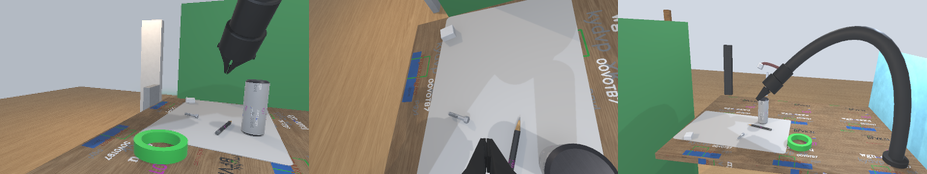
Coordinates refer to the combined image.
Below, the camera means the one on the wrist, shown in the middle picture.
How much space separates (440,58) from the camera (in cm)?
39.7

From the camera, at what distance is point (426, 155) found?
1.051 ft

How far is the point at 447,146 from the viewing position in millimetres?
308

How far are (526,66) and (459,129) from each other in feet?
0.606

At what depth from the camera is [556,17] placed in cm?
30.9

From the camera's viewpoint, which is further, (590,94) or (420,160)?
(420,160)

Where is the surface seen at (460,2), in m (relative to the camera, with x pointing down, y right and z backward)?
(-0.363, -0.010, -0.641)

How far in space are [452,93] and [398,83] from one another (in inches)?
52.00

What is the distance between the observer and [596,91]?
0.238 m

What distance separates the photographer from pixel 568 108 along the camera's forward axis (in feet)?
0.806

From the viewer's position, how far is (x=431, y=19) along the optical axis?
1678mm

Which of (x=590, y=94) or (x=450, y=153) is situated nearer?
(x=590, y=94)

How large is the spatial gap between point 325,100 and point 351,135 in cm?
73.5

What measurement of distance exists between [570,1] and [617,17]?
92mm

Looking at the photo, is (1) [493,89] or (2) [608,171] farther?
(1) [493,89]

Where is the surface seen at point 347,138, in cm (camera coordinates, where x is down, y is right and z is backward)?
(48.1, -108.3, -151.8)

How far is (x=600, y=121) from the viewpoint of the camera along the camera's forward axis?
0.735 feet
